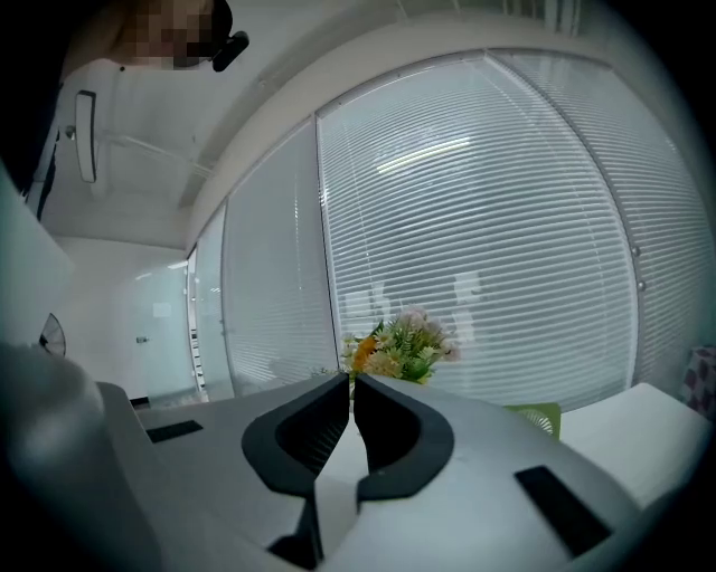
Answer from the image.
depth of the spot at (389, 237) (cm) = 51.8
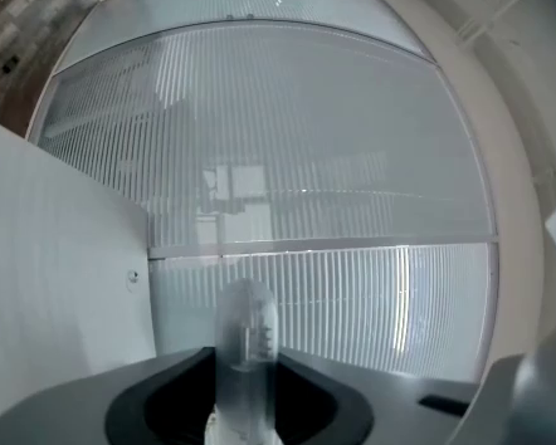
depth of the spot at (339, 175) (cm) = 59.8
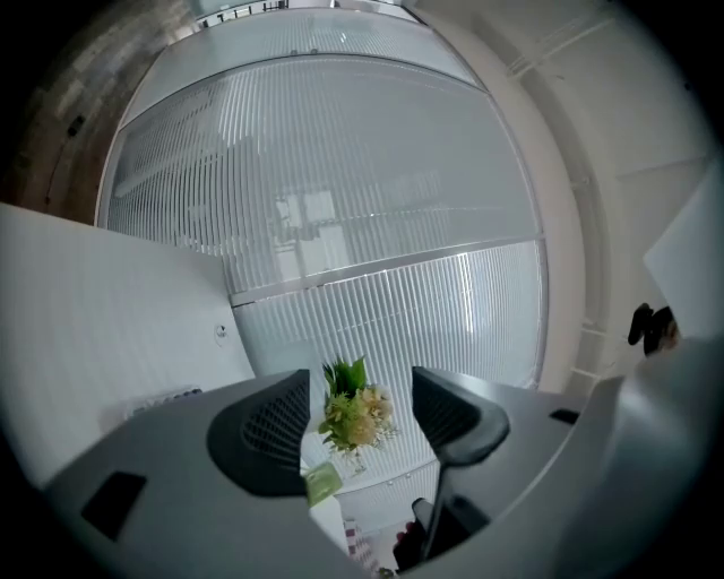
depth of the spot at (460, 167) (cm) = 55.4
